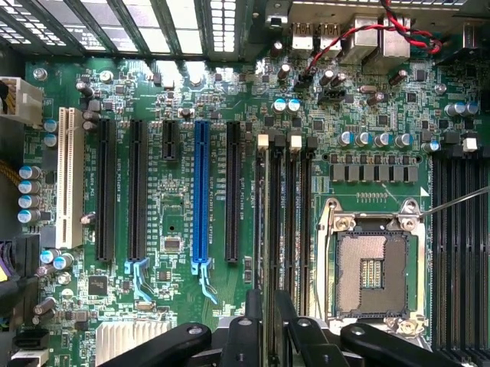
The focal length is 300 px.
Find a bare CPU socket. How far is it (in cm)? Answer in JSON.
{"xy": [372, 267], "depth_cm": 20.7}
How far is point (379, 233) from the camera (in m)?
0.206
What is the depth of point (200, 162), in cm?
19.4
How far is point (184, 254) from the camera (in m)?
0.201
